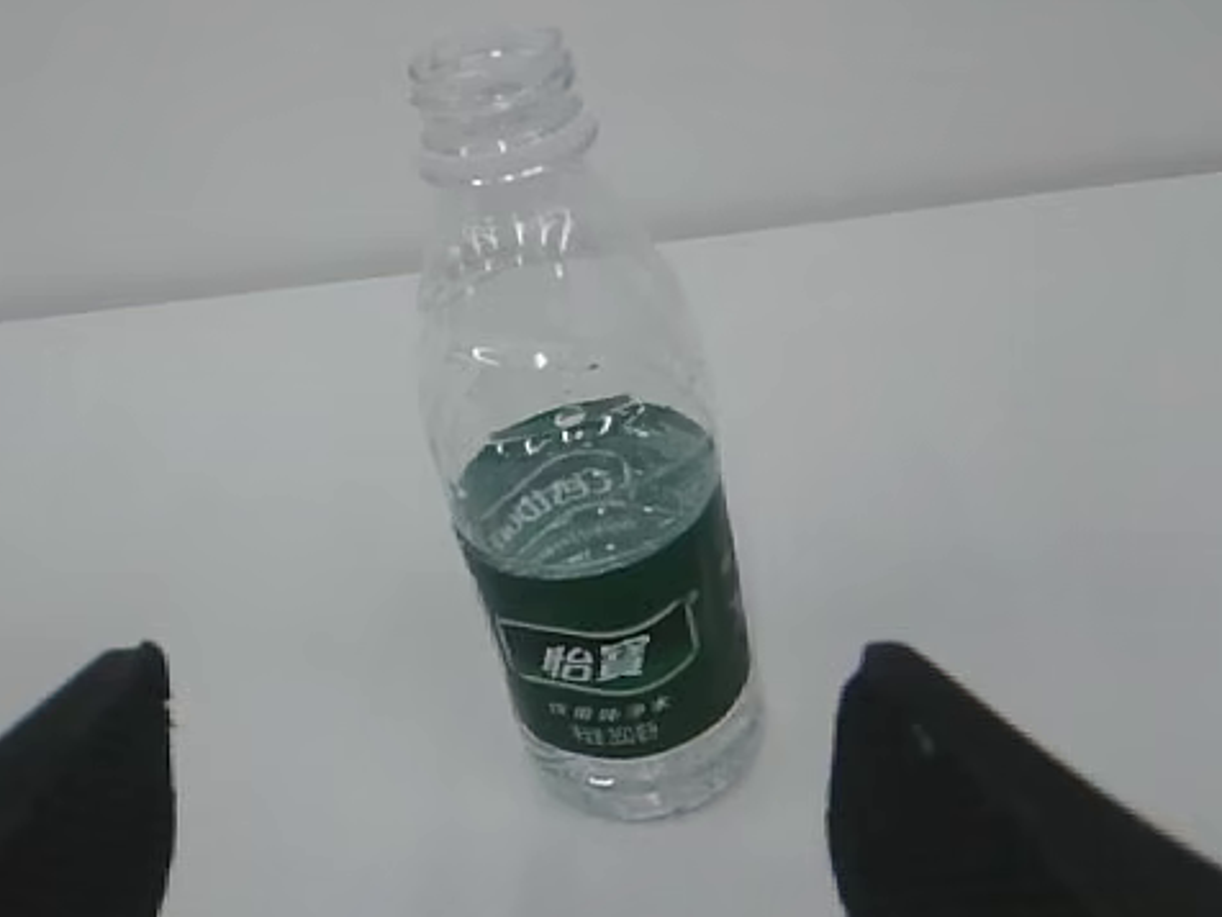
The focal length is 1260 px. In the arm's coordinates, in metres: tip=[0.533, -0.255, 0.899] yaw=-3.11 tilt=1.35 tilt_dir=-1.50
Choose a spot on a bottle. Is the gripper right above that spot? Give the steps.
Bottle: at (589, 530)
Where the gripper would land: below the picture
Error right in the picture ≈ 0.009 m
Error up in the picture ≈ 0.103 m
Picture right, in the arm's axes = (cos(yaw), sin(yaw)) = (cos(-3.11), sin(-3.11)) = (-1.000, -0.032)
Picture up, in the arm's axes = (-sin(yaw), cos(yaw)) = (0.032, -1.000)
Move = error right × picture right + error up × picture up = 0.009 × (-1.000, -0.032) + 0.103 × (0.032, -1.000) = (-0.006, -0.103) m
Target = tip + move = (0.533, -0.255) + (-0.006, -0.103) = (0.527, -0.358) m
Distance to move = √((-0.006)² + (-0.103)²) = 0.103 m
Lined up (within 0.02 m)? 0.103 ≥ 0.02, so no
